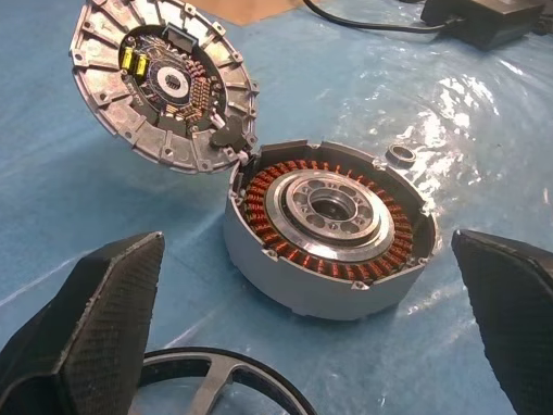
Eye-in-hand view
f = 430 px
Length of the straight line joining the rotor located at x=204, y=410 and the point at x=8, y=223 in inches? Return JSON.
Answer: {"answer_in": 4.8}
In this picture, how far from the camera is the point at x=115, y=262 in inches? Return JSON.
Answer: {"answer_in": 3.0}
Compute the norm of the vector from the point at x=349, y=302 to the point at x=298, y=272. I need it in inches. Return JSON.
Answer: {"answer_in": 1.0}
Pick the nearer of the point at x=298, y=272 and the rotor located at x=204, y=410. Return JSON.
Answer: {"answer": "rotor located at x=204, y=410"}
Determine whether the point at x=8, y=223 is positioned at a distance of less than 10 inches from the camera. Return JSON.
Answer: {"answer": true}
